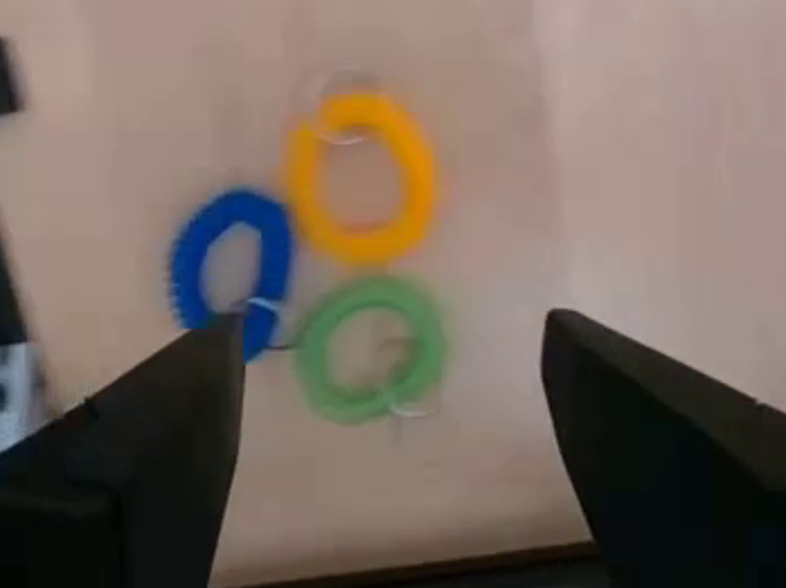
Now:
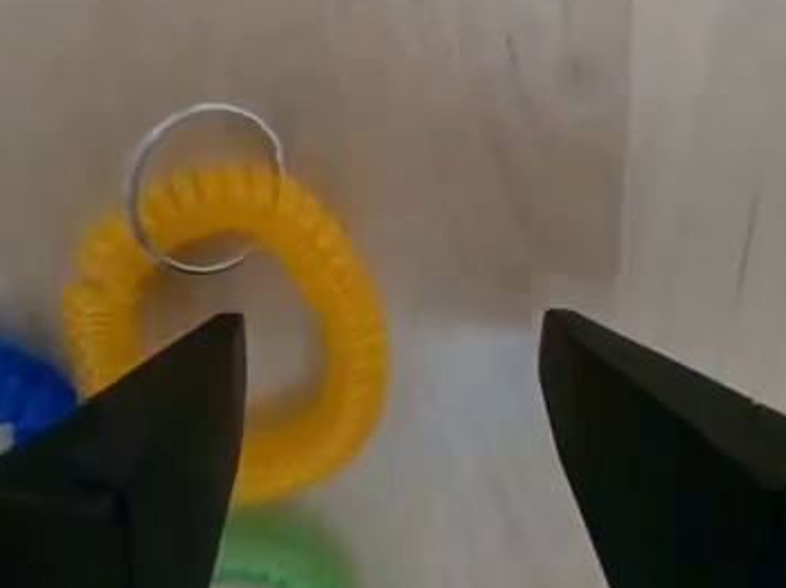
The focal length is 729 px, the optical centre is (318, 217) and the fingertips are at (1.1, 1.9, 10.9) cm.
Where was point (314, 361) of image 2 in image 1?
[405, 195]
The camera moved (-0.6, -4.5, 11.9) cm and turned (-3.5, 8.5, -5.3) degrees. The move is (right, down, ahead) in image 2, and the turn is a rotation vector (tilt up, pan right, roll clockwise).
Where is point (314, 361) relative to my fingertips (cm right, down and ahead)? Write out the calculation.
Match in image 1: (405, 195)
Lens distortion: small
With the camera's turn undone = (405, 195) rotated by (3.5, -8.5, 5.3) degrees = (300, 154)
Shift in y = 154 - 361 = -207 px
Pixels from centre = 154 - 217 = -63 px
Depth = (focal length * move down - pixels from centre * move ahead) / shift = (729 * (-4.5) - (-63) * 11.9) / (-207) = (-3280.5 - (-749.7)) / (-207) = -2530.8 / (-207) = 12.2 cm
Right of the camera = (x - centre x) * depth / focal length = (314 - 318) * 12.2 / 729 = -0.1 cm
Down from the camera = (y - centre y) * depth / focal length = (361 - 217) * 12.2 / 729 = 2.4 cm
Offset = (right, down, depth) - fingertips = (-0.1, 2.4, 12.2) - (1.1, 1.9, 10.9) = (-1.2, 0.5, 1.3) cm
If I closed now, would that point be between the fingertips? maybe
